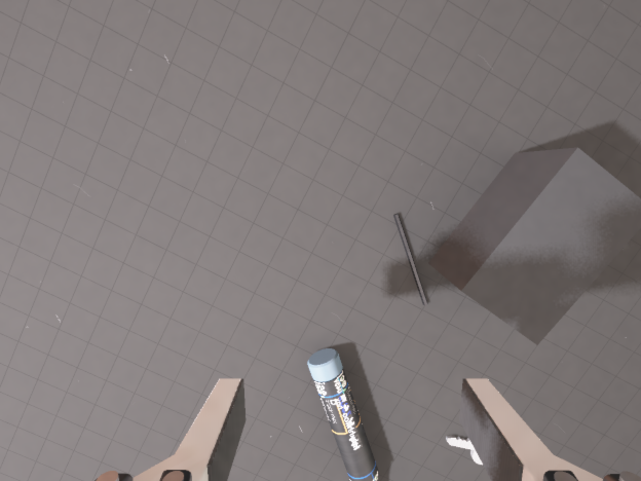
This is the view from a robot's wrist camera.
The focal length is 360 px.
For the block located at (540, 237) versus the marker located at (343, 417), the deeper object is the marker.
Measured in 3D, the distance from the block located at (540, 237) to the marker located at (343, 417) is 14.0 centimetres.
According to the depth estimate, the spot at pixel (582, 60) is 18.5 centimetres from the camera.
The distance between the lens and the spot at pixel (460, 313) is 21.1 centimetres.
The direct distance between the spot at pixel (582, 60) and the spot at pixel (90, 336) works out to 31.4 centimetres.
